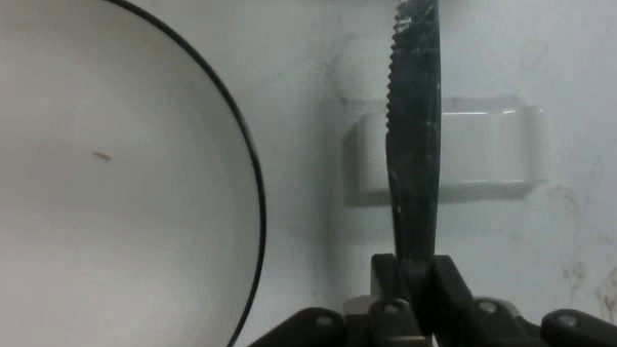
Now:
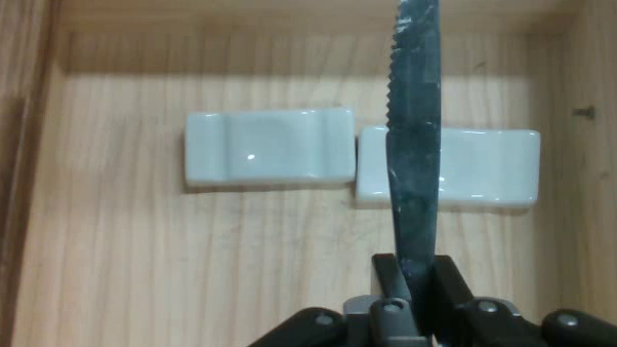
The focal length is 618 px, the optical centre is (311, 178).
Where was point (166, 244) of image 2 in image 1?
out of view
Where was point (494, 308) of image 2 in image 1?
on the gripper
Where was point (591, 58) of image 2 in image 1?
out of view
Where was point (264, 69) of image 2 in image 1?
out of view
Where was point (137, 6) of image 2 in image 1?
out of view
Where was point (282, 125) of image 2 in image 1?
out of view
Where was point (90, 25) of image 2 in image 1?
out of view
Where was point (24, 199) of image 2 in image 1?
out of view
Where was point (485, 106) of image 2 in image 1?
out of view
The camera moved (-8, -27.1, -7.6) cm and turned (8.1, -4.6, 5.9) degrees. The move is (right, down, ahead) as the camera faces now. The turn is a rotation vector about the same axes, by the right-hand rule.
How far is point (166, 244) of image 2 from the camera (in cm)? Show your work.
In image 1: out of view, so can't triangulate
Depth by eye ~ 38.9 cm
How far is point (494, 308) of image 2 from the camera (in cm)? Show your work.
In image 1: it moves with the camera, so can't triangulate
Depth by eye ~ 13.8 cm
